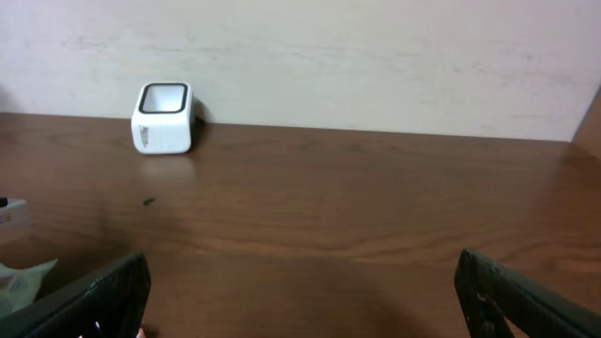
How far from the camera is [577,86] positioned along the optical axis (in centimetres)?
53.7

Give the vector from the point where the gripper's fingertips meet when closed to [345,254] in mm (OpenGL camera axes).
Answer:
(51, -58, -231)

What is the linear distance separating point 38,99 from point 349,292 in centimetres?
68.4

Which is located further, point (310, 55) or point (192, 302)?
point (310, 55)

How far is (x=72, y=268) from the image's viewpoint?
294 millimetres

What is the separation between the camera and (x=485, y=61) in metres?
0.521

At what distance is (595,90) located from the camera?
53.8 cm

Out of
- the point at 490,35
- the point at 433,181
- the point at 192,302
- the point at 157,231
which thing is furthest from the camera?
the point at 490,35

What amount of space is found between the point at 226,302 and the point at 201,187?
0.190 m

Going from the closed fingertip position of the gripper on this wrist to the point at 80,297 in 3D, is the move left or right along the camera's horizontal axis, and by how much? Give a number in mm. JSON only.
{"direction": "left", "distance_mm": 48}

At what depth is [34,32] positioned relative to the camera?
52.9cm

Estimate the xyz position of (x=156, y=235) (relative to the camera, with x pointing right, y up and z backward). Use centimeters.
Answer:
(-15.7, -7.5, -33.7)

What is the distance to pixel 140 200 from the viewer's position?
0.388 meters

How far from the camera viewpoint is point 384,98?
1.844 feet

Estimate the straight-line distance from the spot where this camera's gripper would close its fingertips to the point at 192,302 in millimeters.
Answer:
215

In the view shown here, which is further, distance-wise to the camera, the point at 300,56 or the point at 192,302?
the point at 300,56

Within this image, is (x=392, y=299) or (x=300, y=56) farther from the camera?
(x=300, y=56)

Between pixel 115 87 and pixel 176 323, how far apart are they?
0.494 m

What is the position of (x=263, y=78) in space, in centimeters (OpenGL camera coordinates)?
(-6.2, 16.2, -55.2)

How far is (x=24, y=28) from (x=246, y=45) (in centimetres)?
38.8

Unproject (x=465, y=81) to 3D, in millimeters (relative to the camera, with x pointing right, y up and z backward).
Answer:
(299, 154, -540)

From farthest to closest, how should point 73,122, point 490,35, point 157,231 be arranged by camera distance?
1. point 73,122
2. point 490,35
3. point 157,231

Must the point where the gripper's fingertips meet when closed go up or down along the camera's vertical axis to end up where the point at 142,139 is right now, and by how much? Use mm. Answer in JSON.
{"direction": "up", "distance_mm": 78}

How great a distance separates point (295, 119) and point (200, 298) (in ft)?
1.283

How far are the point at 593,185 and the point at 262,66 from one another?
569 millimetres

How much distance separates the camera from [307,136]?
57.3 centimetres

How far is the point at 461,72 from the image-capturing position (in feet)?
1.747
